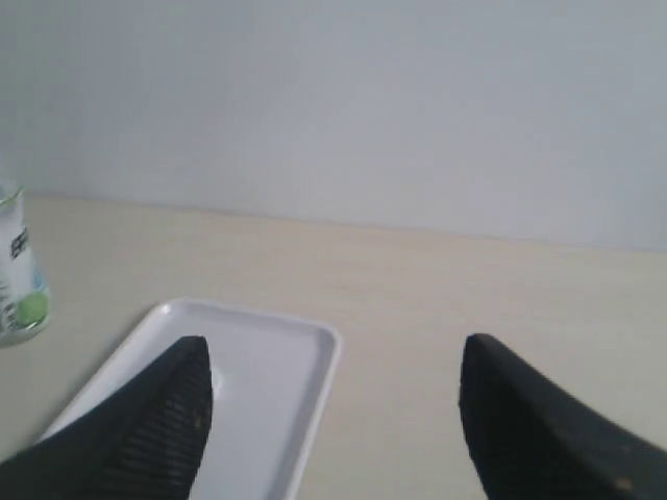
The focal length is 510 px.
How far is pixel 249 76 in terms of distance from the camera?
1.910 feet

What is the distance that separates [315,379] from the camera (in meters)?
0.453

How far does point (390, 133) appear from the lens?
600 millimetres

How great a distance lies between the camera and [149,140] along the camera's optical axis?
647 mm

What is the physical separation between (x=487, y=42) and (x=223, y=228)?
38.0 centimetres

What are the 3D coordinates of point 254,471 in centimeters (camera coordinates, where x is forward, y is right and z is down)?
(37.8, -5.6, 17.6)

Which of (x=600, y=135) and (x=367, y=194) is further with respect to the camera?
(x=367, y=194)

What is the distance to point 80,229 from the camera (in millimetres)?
647

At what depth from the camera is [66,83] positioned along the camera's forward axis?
0.618 m

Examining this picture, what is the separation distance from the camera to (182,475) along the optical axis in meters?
0.100

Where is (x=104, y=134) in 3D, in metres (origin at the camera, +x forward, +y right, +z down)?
(0.650, -0.285, -0.120)

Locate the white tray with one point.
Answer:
[282, 366]

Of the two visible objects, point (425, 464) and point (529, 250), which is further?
point (529, 250)

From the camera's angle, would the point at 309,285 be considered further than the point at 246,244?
No

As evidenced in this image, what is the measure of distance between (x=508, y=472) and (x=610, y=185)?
1.957ft

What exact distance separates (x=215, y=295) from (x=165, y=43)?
11.20 inches

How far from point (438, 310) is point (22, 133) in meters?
0.565

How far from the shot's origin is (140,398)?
0.087m
